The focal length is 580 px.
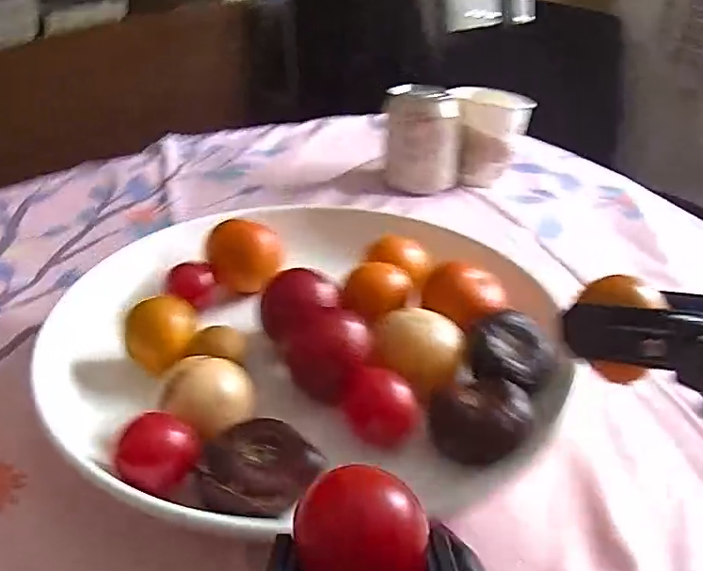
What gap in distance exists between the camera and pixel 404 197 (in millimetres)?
502

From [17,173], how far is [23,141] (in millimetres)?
65

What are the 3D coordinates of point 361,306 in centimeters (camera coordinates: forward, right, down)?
(28.8, 0.5, 1.0)

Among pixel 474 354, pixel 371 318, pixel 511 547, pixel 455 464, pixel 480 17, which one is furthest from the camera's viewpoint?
pixel 480 17

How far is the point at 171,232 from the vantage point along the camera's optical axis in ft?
1.13

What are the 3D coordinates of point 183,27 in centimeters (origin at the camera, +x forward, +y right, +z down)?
(106.9, -33.4, -54.1)

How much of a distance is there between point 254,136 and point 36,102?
0.64m

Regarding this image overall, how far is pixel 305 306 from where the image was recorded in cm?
26.8

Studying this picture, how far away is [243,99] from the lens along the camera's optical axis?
46.52 inches

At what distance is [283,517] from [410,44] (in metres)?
1.21

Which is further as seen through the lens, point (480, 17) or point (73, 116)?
point (480, 17)

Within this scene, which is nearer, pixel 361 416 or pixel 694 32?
pixel 361 416

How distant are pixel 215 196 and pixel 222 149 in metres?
0.13

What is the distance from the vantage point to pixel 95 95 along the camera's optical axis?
3.394 feet

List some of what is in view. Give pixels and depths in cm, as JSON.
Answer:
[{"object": "red tomato", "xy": [359, 535], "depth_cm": 10.0}, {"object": "white bowl", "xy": [66, 394], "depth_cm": 22.8}]

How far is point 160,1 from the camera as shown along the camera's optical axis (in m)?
1.12

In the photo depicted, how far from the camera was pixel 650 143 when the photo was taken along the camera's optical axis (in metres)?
1.53

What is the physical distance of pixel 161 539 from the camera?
0.19 metres
